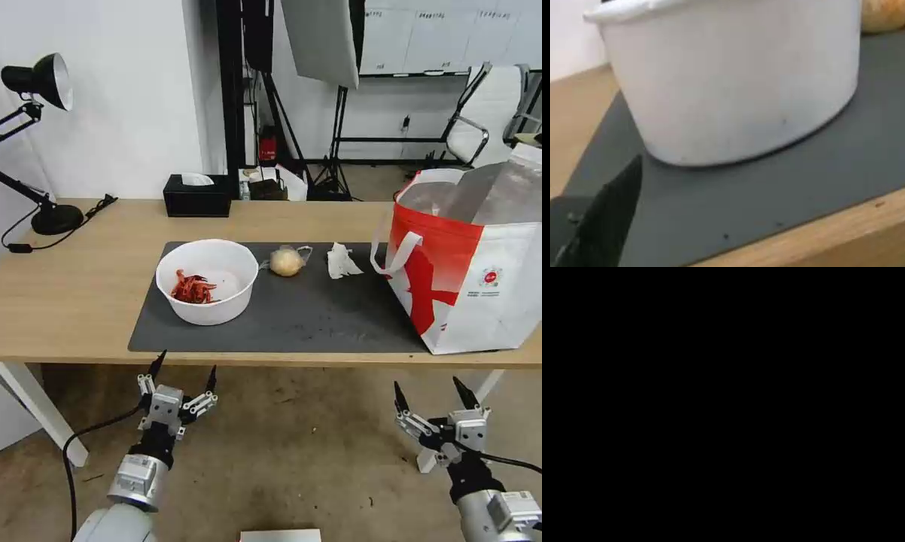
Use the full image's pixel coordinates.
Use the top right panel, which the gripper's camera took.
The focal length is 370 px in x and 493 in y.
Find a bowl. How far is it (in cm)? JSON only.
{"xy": [739, 48], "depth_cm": 21.1}
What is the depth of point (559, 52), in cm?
75.4
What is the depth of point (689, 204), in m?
0.23
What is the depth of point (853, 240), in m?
0.18
